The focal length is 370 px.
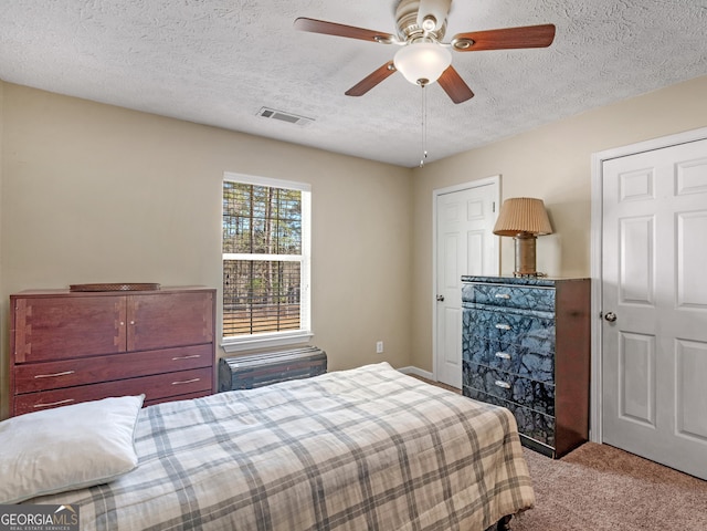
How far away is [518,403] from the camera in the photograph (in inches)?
110

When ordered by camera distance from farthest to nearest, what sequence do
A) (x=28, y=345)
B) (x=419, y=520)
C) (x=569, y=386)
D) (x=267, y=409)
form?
1. (x=569, y=386)
2. (x=28, y=345)
3. (x=267, y=409)
4. (x=419, y=520)

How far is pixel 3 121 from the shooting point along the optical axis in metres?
2.51

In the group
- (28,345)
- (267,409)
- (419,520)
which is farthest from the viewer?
(28,345)

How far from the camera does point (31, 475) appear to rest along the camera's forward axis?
1.11 meters

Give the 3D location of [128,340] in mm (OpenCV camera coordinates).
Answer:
(-1501, 498, 2488)

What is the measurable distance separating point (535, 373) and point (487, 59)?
2127 millimetres

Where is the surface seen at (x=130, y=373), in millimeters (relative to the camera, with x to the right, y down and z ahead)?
(-1485, 719, 2486)

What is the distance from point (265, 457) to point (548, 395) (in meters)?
2.13

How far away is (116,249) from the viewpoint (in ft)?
9.45

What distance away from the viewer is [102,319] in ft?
7.92

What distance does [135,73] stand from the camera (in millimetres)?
2375

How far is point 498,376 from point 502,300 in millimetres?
604

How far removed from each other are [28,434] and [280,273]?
2573 mm

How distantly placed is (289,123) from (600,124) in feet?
8.10

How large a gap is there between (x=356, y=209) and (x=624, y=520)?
329cm

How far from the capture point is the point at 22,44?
2.07 metres

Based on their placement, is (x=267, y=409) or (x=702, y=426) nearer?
(x=267, y=409)

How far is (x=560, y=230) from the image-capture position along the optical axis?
3117mm

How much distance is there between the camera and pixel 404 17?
1707 millimetres

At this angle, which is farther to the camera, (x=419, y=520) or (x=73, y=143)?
(x=73, y=143)

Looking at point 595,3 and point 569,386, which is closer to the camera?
point 595,3

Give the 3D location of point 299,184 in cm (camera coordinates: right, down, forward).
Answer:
(-54, -82, 378)
